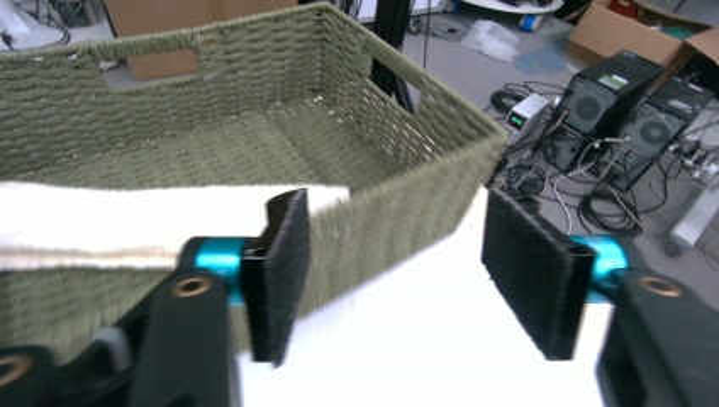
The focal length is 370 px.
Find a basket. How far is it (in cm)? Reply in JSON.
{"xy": [280, 117], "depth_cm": 43.5}
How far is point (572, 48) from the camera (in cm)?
223.8
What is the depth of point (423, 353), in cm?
27.4
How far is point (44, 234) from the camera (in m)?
0.285
